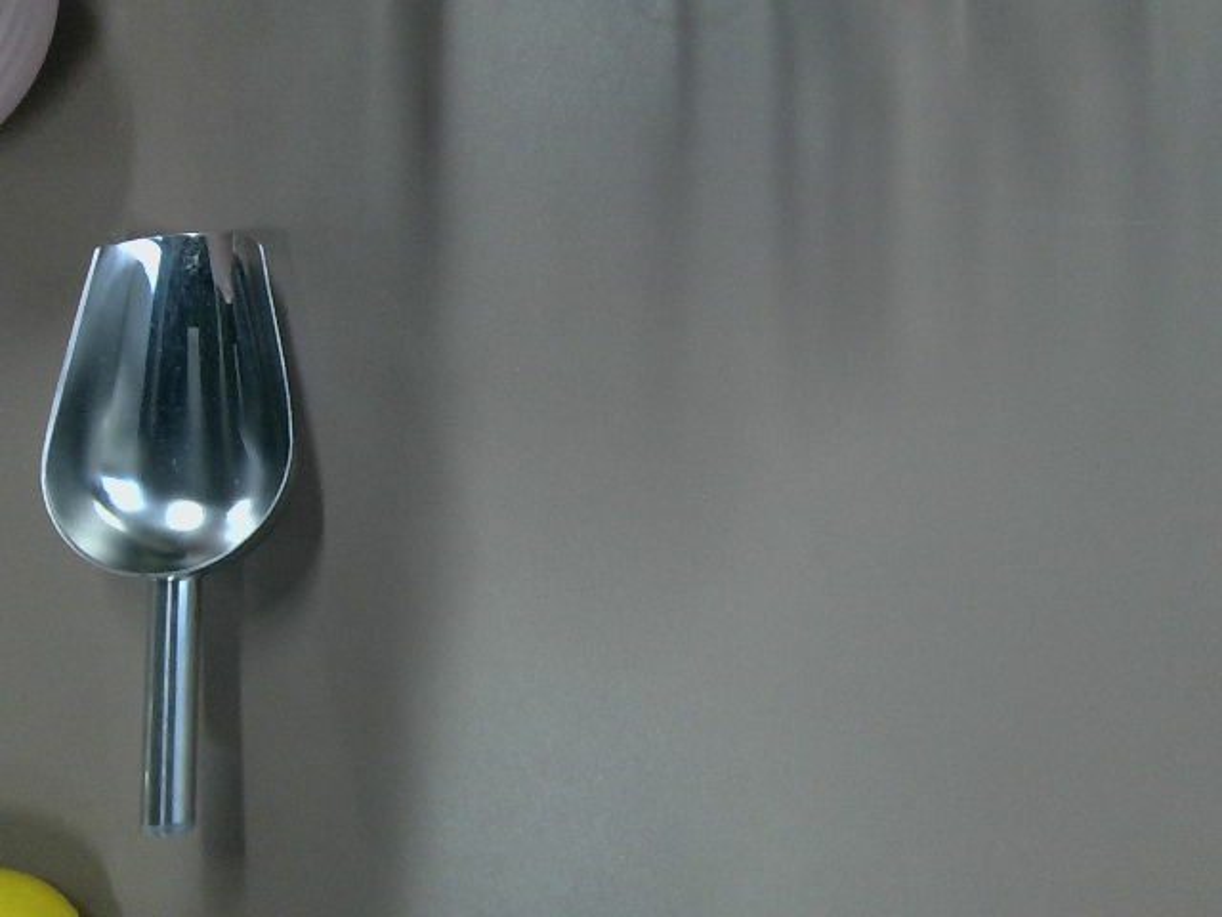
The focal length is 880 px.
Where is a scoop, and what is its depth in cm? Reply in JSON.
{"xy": [168, 411], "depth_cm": 35.5}
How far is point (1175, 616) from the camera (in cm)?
39.0
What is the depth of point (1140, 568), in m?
0.39
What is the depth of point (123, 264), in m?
0.36
